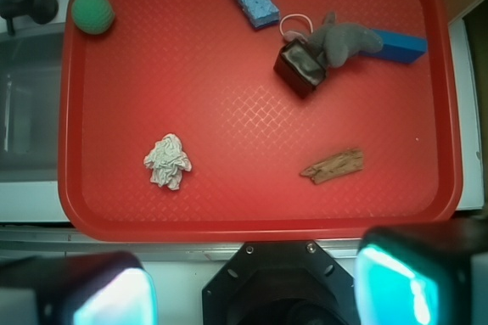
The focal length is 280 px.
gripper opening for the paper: 36 millimetres
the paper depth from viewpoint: 255 millimetres
